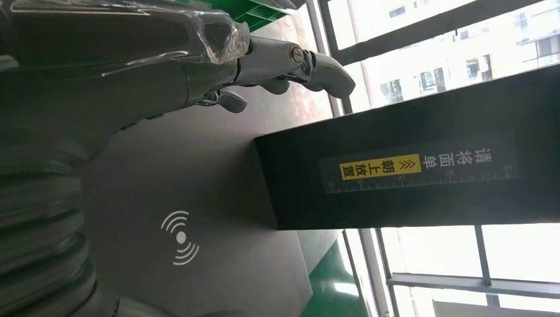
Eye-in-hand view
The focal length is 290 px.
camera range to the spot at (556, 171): 25 centimeters.
